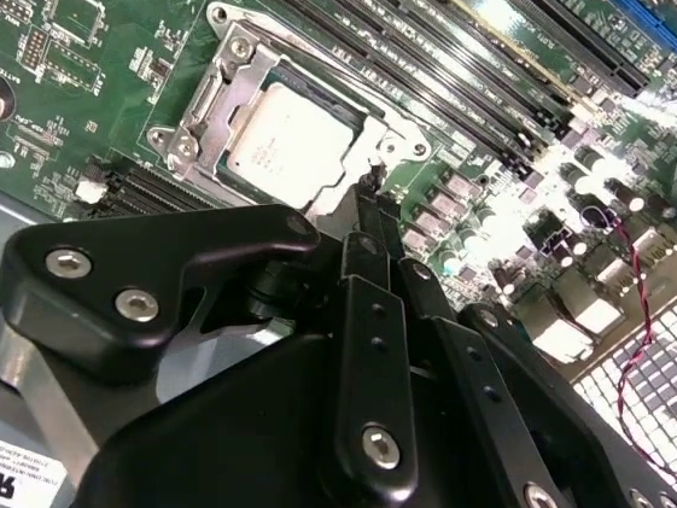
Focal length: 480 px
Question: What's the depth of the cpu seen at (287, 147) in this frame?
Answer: 19.1 cm

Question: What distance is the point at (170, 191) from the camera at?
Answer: 20.6 cm

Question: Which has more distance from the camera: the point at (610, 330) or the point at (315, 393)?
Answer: the point at (610, 330)

